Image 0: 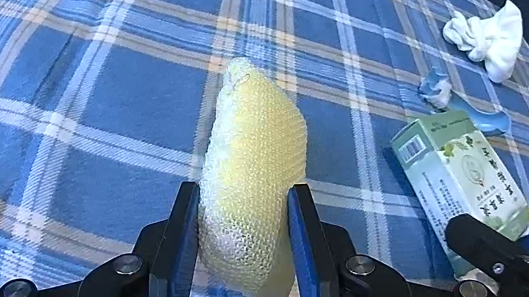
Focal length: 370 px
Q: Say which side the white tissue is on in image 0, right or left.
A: right
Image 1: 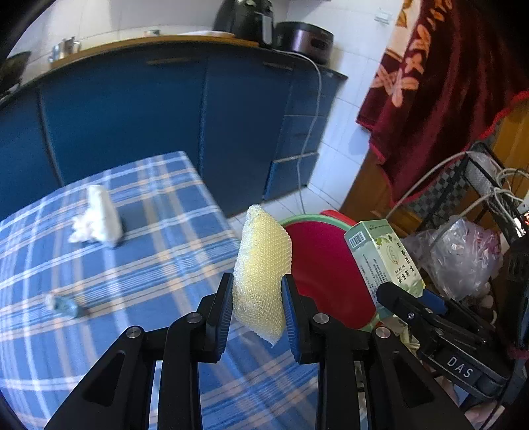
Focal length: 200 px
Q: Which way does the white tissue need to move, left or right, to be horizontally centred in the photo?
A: right
